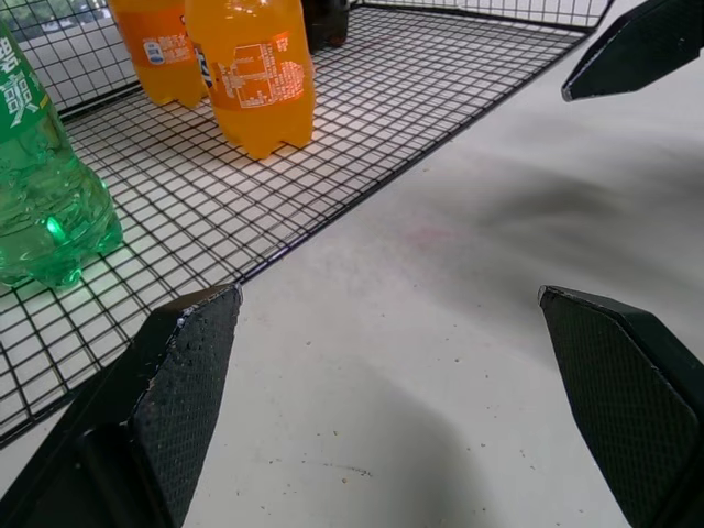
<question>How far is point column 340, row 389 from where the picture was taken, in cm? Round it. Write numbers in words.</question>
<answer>fifteen centimetres</answer>
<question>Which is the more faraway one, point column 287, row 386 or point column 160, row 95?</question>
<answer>point column 160, row 95</answer>
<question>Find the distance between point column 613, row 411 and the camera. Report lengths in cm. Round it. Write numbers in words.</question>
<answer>seven centimetres</answer>
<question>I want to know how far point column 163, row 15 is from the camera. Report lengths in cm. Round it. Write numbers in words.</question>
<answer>twenty-seven centimetres</answer>
